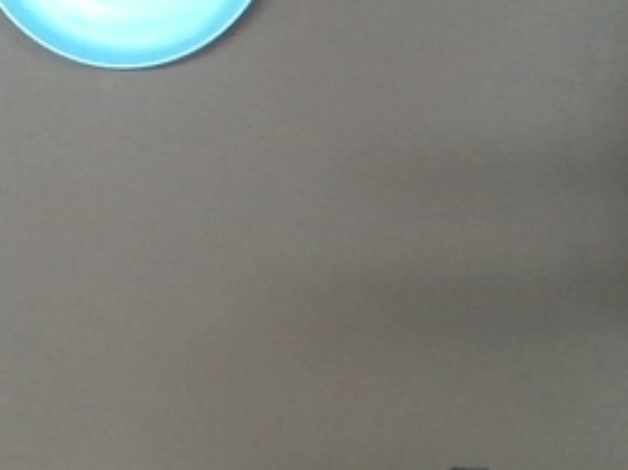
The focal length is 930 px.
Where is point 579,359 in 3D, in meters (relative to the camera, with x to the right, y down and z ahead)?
(0.170, 0.079, 0.622)

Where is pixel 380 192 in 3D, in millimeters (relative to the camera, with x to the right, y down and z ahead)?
(41, -28, 590)

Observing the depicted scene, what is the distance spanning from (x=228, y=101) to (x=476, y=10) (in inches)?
6.41

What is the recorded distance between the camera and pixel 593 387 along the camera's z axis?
2.055ft

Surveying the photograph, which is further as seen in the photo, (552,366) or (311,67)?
(552,366)

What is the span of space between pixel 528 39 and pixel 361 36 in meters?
0.103

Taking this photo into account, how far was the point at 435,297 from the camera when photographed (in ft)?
1.988

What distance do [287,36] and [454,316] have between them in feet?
0.682

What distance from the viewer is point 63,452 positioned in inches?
23.91

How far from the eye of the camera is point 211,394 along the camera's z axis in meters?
0.607

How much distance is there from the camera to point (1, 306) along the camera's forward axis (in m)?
0.585

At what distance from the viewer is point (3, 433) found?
1.974 ft

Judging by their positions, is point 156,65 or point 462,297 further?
point 462,297

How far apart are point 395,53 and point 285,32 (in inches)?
2.73

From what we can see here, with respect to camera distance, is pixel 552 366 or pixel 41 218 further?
pixel 552 366

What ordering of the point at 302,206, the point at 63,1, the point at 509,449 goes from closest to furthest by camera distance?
1. the point at 63,1
2. the point at 302,206
3. the point at 509,449

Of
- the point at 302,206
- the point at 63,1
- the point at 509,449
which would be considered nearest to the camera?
the point at 63,1

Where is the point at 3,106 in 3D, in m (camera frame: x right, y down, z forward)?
(-0.194, -0.080, 0.560)

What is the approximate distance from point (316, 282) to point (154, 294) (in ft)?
0.341

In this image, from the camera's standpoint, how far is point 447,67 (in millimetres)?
578

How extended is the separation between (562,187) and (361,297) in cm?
14.4

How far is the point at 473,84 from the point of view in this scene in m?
0.581

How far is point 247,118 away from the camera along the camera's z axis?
57.4cm
